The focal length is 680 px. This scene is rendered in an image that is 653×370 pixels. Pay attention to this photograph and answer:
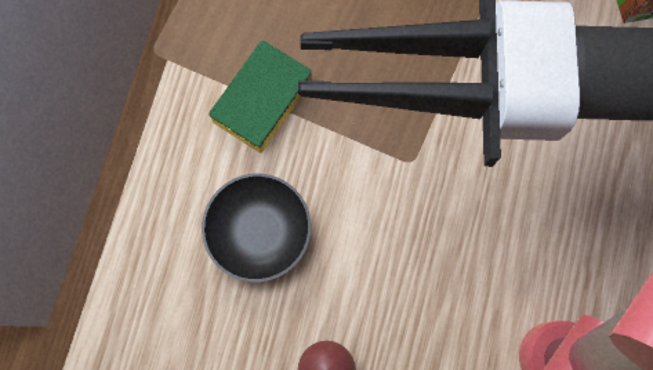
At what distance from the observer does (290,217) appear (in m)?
0.714

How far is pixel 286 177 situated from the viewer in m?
0.730

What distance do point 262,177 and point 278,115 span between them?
0.068m

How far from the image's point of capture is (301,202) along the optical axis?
694 mm

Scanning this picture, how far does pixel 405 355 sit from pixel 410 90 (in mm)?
359

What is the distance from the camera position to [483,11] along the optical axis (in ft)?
1.454

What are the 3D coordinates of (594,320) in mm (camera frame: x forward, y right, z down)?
(590, 229, 116)

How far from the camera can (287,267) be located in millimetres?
683

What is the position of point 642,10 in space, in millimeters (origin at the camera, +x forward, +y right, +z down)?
(740, 339, -188)

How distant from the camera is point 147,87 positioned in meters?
1.414

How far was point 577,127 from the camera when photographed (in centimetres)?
74.3

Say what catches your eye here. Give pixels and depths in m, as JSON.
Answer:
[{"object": "bowl", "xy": [256, 227], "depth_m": 0.715}, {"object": "sponge", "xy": [260, 97], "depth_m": 0.718}]

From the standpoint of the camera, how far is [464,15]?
30.33 inches
